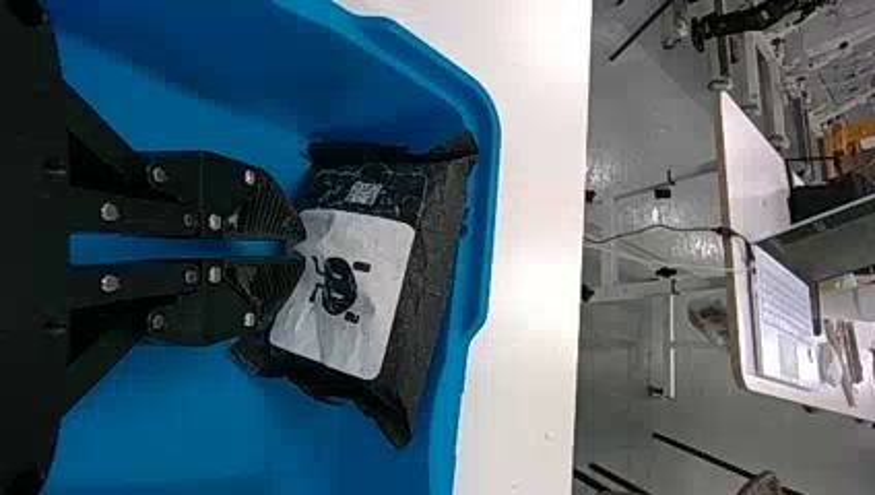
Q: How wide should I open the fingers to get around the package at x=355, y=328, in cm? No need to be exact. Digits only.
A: 6
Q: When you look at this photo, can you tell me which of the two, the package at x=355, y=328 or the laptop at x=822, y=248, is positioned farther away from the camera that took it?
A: laptop
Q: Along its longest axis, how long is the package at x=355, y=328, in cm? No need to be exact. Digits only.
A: 11
